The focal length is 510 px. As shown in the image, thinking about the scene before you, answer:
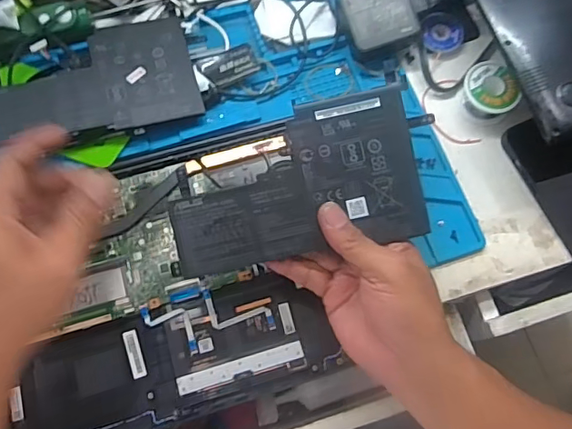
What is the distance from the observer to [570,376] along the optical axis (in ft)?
3.71

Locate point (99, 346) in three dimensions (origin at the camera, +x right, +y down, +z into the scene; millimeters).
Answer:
(-153, 108, 415)

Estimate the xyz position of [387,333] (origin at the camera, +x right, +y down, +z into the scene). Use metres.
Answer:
(0.070, 0.082, 0.349)

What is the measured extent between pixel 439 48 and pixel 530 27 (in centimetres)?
8.5

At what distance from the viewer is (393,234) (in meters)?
0.39

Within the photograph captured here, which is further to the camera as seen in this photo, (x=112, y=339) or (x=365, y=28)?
(x=365, y=28)

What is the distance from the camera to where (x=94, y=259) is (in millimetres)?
432

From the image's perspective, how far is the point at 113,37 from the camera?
48.6cm

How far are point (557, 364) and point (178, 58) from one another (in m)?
1.08

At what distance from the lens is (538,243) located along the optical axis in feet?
1.52

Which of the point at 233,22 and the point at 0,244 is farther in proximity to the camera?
the point at 233,22

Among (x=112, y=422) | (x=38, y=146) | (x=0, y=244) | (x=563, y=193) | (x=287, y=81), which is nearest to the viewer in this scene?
(x=0, y=244)

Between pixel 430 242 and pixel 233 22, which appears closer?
pixel 430 242

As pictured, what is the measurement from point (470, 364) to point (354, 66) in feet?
1.00

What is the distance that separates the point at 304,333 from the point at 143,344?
0.441 feet

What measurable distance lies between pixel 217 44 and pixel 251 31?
0.132 ft

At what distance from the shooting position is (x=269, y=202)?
37.9 cm

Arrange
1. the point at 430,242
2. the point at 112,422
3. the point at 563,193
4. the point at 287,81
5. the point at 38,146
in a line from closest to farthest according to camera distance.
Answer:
the point at 38,146 → the point at 112,422 → the point at 430,242 → the point at 287,81 → the point at 563,193

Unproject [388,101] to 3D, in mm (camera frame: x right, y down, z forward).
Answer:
(78, -86, 384)

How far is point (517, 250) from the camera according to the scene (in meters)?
0.46

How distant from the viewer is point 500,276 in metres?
0.46

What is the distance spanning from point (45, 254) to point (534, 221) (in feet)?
1.34

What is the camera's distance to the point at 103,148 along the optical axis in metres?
0.47
